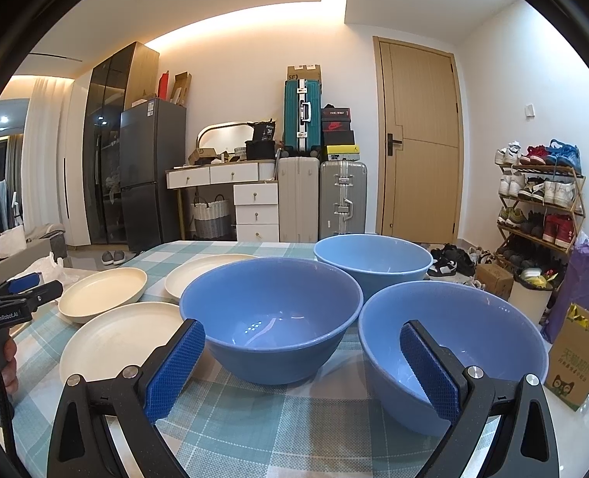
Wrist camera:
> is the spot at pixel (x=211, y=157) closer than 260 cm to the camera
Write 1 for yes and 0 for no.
1
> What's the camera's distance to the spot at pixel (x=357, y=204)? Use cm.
It's 193.4 cm away.
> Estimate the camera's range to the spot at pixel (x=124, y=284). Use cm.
I'd estimate 45.2 cm.
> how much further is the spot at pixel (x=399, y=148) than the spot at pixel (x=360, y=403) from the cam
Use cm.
About 208.2 cm.
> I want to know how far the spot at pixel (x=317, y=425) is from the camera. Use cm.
16.7 cm or so.
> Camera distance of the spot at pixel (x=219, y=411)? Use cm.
The spot at pixel (x=219, y=411) sits about 17.9 cm away.
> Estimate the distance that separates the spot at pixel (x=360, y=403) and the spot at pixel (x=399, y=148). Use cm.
roughly 260.9 cm
